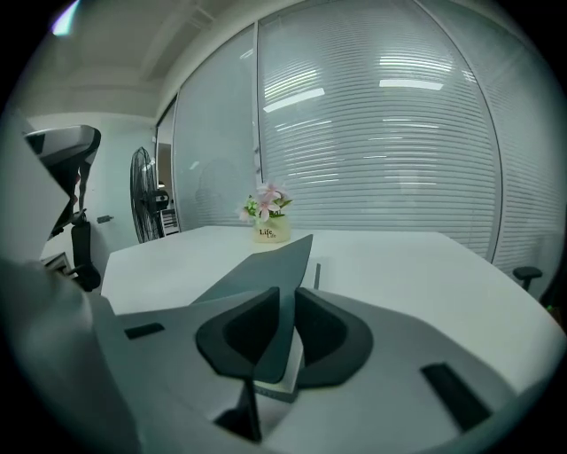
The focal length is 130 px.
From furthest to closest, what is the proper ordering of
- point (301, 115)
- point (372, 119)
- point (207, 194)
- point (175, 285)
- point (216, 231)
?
point (207, 194) > point (216, 231) > point (301, 115) > point (372, 119) > point (175, 285)

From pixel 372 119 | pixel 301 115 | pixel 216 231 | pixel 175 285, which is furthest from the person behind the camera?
pixel 216 231

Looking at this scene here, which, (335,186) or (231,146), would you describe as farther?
(231,146)

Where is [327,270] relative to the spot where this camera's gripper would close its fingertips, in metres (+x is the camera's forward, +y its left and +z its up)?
(0.132, -0.083, -0.038)

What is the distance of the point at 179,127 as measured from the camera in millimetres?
879

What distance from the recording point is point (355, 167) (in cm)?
43.6

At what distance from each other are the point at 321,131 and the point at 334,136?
5.8cm

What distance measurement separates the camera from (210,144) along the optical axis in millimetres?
738

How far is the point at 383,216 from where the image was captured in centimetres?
42.8

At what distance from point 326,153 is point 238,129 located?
510 millimetres

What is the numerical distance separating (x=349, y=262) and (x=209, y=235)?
1.976ft

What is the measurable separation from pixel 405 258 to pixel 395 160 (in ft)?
1.131

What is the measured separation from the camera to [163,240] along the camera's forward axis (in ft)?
1.753

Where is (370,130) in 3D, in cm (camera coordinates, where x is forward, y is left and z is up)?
(37.7, -30.1, 33.1)

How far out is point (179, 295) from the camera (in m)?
0.176

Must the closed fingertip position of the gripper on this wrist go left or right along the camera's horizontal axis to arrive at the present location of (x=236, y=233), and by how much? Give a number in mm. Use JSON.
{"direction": "left", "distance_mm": 224}

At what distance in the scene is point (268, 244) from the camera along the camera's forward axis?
0.414 meters

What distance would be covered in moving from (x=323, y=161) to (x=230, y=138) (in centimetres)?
55.5

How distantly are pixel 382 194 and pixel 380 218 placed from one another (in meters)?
0.088

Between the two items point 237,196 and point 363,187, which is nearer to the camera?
point 363,187

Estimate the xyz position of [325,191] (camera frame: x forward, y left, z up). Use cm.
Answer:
(51.0, -15.2, 12.1)

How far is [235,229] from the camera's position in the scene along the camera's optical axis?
67.3cm

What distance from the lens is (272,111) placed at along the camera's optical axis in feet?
1.724

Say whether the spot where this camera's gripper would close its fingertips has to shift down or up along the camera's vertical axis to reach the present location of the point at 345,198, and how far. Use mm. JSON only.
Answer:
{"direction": "up", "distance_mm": 146}

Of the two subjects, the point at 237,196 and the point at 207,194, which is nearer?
the point at 237,196

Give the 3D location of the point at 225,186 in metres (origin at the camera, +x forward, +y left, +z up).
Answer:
(0.746, 0.371, 0.217)

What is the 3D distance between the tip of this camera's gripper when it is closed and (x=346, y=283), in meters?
0.144
